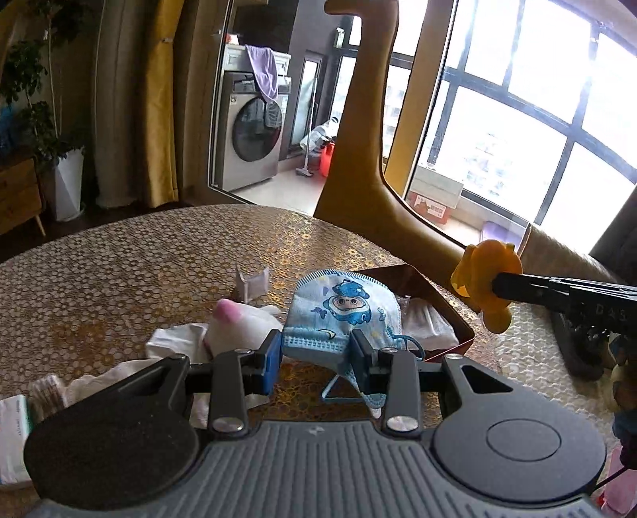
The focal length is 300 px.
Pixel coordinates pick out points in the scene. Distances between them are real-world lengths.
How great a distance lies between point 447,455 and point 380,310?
122 mm

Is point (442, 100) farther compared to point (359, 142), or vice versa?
point (442, 100)

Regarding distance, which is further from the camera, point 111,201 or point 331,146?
point 331,146

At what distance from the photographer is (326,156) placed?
230.9 centimetres

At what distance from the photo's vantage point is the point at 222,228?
576 millimetres

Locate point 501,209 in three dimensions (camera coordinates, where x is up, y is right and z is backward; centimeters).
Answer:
(44.6, 153.1, -209.0)

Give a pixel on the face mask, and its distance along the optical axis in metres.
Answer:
(339, 311), 0.154 metres

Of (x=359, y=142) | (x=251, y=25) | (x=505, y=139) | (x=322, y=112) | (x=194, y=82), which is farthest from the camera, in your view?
(x=322, y=112)

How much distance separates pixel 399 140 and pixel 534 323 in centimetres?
72.2

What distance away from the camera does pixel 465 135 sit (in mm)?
1996

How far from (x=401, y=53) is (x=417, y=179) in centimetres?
108.7

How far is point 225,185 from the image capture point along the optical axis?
5.800ft

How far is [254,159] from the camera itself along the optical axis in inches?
74.36

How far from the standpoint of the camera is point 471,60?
5.442 ft

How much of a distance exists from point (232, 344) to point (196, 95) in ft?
4.792

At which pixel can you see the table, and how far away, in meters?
(139,271), 0.430 meters

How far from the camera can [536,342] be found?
20.46 inches

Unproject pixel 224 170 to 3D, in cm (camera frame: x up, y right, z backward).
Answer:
(57.2, -55.5, -170.6)

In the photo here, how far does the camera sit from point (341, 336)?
0.140 m
